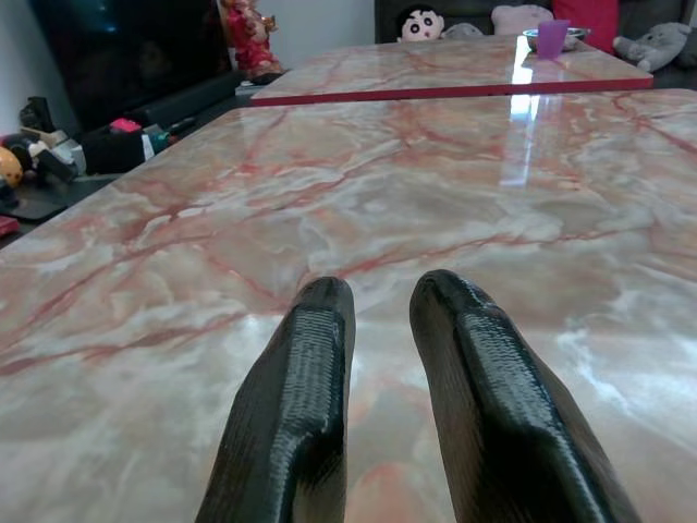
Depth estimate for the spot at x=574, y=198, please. 42.7 centimeters
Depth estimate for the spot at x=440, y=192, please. 46.3 centimeters
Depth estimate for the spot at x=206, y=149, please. 67.8 centimeters
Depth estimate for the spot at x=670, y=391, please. 22.7 centimeters
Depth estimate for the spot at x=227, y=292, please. 33.9 centimeters
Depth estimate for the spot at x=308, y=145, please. 65.1 centimeters
